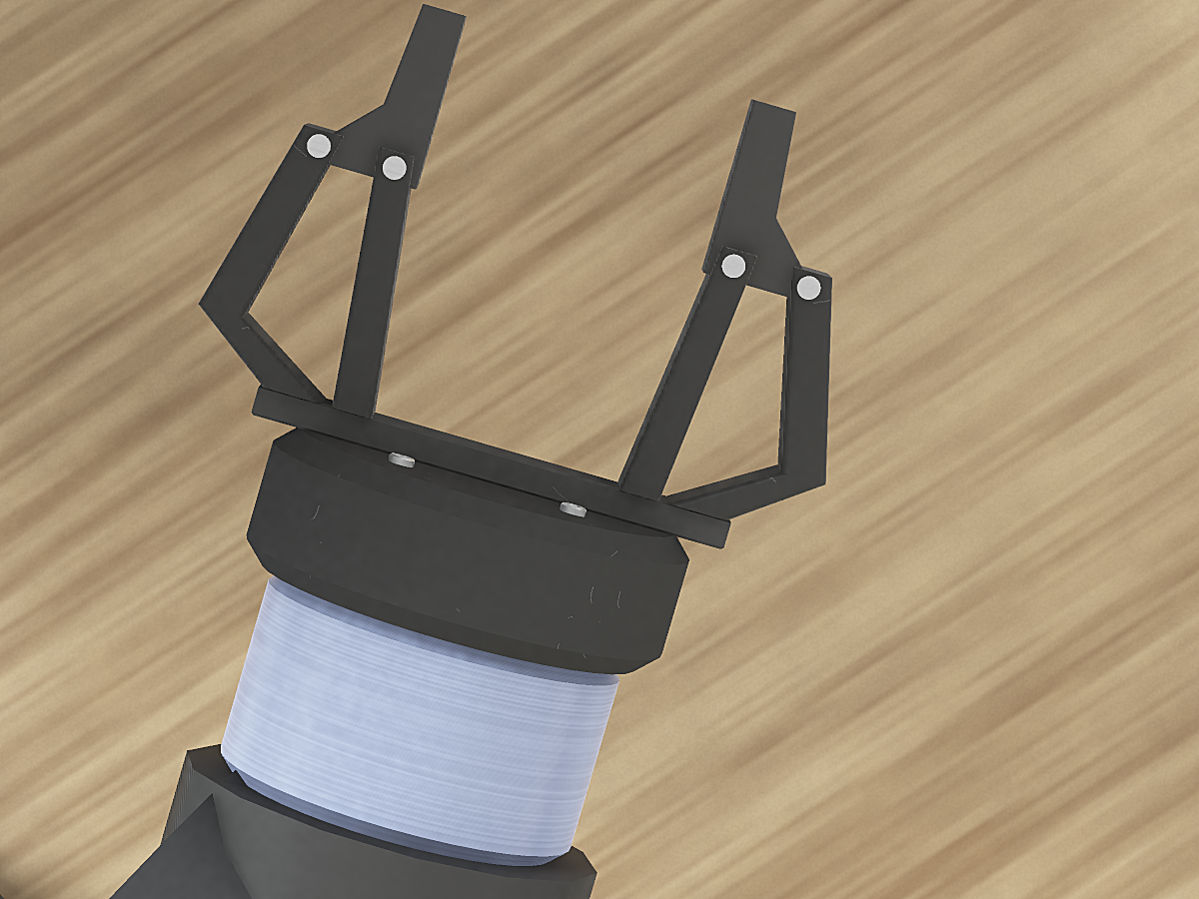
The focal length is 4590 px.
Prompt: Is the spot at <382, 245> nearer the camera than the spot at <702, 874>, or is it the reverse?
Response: spot at <382, 245>

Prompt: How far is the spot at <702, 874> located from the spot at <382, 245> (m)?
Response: 0.350

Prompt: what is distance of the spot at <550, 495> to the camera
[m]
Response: 0.886

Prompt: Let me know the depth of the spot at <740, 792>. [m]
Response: 1.188

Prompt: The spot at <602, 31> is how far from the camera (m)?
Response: 1.192

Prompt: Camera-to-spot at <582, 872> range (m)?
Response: 0.892

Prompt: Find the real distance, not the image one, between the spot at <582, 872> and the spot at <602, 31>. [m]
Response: 0.355

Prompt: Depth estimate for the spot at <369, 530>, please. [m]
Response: 0.855

